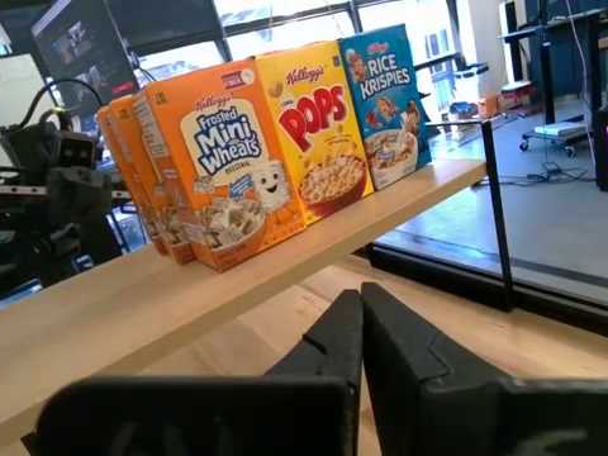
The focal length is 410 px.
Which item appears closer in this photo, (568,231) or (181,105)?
(181,105)

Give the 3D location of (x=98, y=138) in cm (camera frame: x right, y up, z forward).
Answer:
(-29.3, 12.8, 59.6)

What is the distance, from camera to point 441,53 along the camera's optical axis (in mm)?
4842

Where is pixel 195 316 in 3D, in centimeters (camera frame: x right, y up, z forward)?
(-5.8, -4.8, 22.5)

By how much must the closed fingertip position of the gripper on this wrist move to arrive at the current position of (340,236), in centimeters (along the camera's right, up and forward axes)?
(0.9, 1.3, 16.3)

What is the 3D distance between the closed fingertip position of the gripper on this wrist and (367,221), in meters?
0.176

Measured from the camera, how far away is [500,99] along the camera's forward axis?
4.749m

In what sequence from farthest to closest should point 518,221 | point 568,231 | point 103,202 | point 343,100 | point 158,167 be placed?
1. point 518,221
2. point 568,231
3. point 103,202
4. point 343,100
5. point 158,167

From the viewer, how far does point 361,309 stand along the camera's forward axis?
8.7 centimetres

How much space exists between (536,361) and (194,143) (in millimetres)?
296

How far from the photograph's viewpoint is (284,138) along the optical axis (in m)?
0.287

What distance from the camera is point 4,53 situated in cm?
311.4

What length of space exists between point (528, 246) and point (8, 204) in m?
2.408

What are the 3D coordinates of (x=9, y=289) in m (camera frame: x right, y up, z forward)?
(-0.695, -0.145, 0.992)

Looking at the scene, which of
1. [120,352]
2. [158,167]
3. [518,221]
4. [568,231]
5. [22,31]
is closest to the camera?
[120,352]

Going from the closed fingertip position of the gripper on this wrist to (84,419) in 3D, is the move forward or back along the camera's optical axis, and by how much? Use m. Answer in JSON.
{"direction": "back", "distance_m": 0.072}

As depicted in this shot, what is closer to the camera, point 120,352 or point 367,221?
point 120,352

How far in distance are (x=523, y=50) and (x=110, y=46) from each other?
4543 millimetres

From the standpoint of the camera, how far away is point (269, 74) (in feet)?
0.900

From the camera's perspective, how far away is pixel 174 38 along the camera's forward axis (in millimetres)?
3802

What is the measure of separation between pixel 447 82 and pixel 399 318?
5.710 metres

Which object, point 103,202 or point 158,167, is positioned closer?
point 158,167

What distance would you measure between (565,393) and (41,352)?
0.262 m

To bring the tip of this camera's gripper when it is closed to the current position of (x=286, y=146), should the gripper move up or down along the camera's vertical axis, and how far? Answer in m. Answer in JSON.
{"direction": "up", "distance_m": 0.076}

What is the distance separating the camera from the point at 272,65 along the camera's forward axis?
0.902 feet

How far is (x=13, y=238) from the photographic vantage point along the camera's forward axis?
0.626 m

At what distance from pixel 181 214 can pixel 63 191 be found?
13.25 inches
